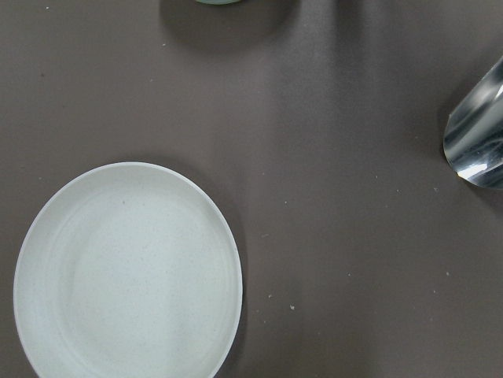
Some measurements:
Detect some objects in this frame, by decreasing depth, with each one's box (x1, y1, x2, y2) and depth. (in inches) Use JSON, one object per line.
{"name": "white plate", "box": [13, 162, 242, 378], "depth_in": 12.4}
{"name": "shiny metal scoop", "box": [443, 58, 503, 189], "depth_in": 10.3}

